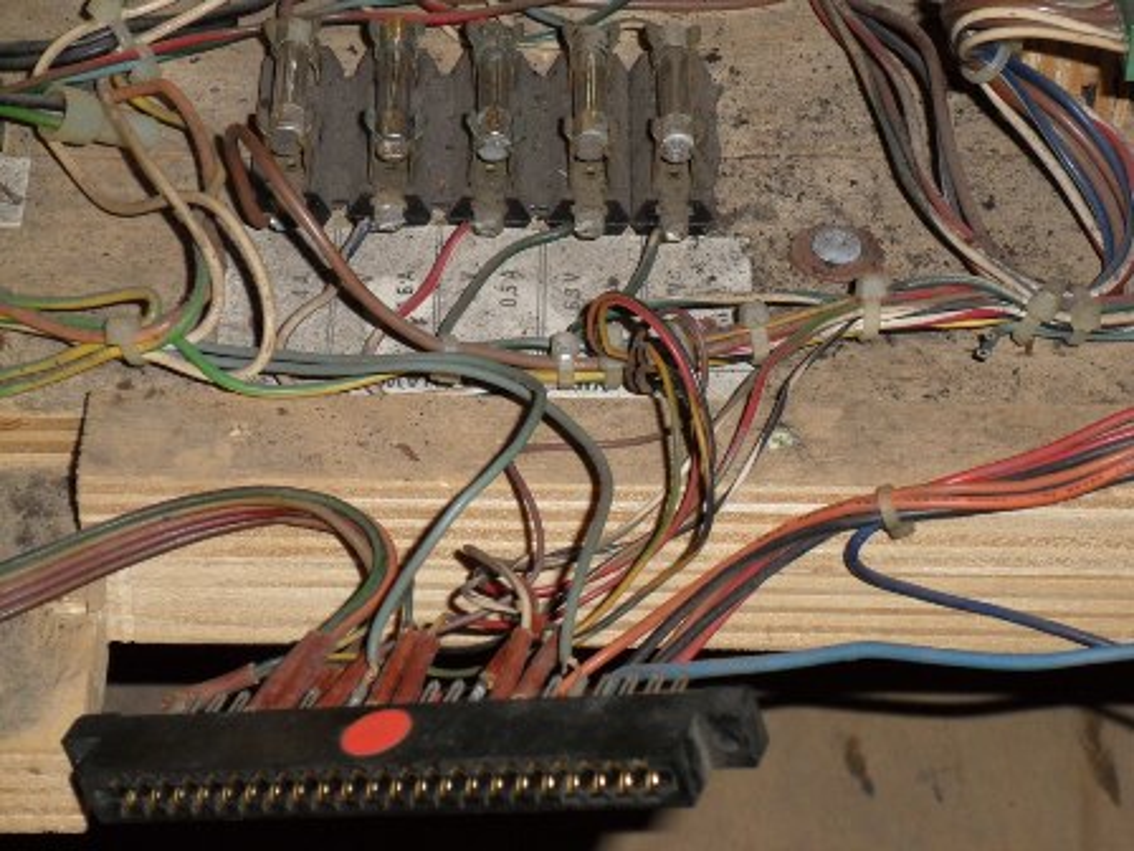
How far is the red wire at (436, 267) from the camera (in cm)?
67.4
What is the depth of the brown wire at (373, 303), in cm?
66.5
